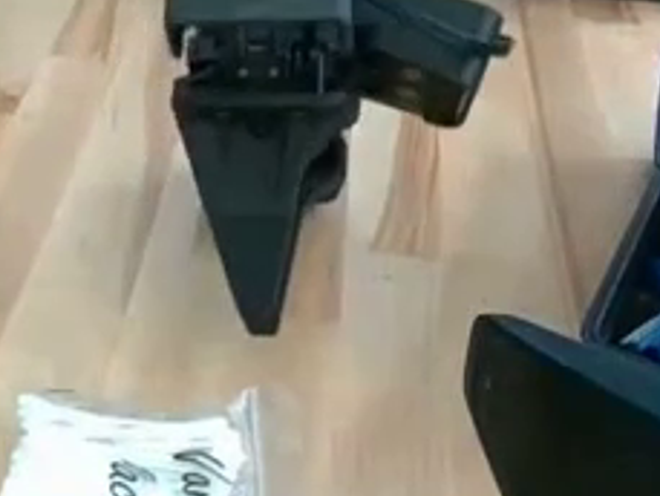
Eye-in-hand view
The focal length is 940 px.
Estimate how far from the lens the point at column 609, row 252 is. [inches]

18.4

What is the depth value of the point at column 309, row 295, in inches?

16.3

closer one? the point at column 554, row 73 / the point at column 364, row 393

point at column 364, row 393

please estimate depth for the point at column 525, row 154
[inches]

20.3

What distance is there between the point at column 525, row 154 and the point at column 537, row 53, in inches?

4.2

In this picture, how far from the camera is the point at column 217, row 361, in inches?

14.9

What's the depth to the point at column 537, row 53, in inches?

23.5

